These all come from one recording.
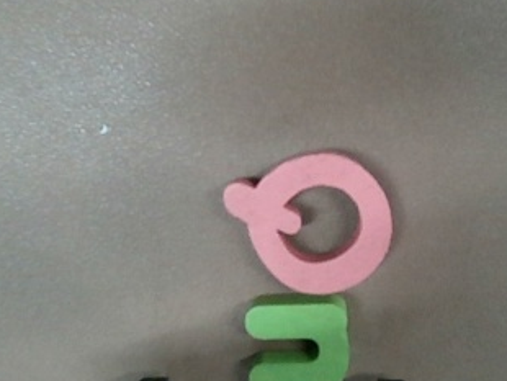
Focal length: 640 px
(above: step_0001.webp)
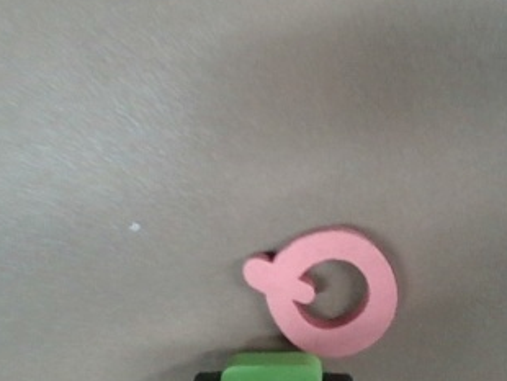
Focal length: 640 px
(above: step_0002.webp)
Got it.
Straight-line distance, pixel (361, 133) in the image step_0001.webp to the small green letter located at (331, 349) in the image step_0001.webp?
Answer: Going straight from pixel (361, 133) in the image step_0001.webp to the small green letter located at (331, 349) in the image step_0001.webp covers 5.1 centimetres.
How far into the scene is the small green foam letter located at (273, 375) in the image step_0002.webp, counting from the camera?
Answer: Relative to the camera, the small green foam letter located at (273, 375) in the image step_0002.webp sits at a depth of 15.3 centimetres.
